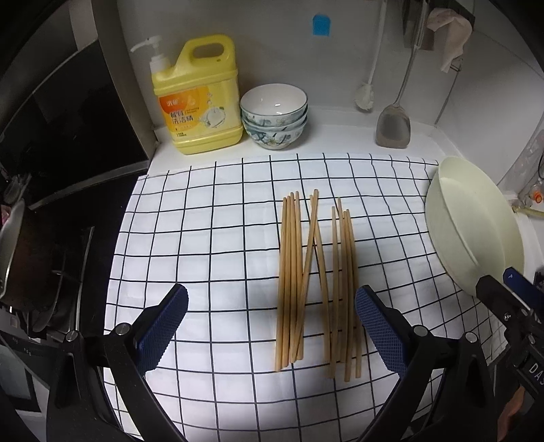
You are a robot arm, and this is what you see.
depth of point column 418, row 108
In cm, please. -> 38.2 cm
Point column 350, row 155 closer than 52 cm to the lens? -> Yep
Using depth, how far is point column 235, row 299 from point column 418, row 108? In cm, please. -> 60.5 cm
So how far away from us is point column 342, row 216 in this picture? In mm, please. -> 297 mm
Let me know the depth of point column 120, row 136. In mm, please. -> 298 mm
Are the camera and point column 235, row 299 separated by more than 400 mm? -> Nope
